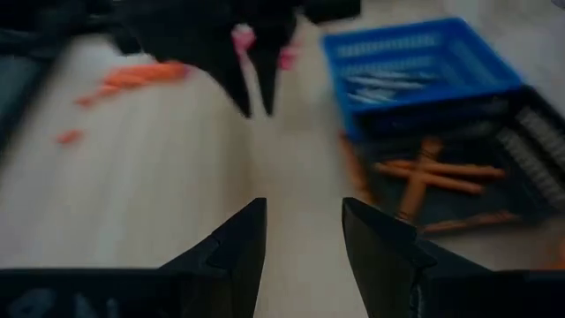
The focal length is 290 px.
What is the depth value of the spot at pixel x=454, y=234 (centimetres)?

About 22.1 centimetres.

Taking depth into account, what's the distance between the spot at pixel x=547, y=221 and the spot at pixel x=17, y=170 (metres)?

About 0.493 metres.

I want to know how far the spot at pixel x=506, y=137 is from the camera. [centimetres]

About 25.8 centimetres.

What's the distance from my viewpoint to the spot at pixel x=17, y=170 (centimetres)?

About 29.7 centimetres.

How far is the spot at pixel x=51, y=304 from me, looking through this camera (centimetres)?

About 3.4 centimetres.

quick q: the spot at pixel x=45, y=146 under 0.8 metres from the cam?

Yep.

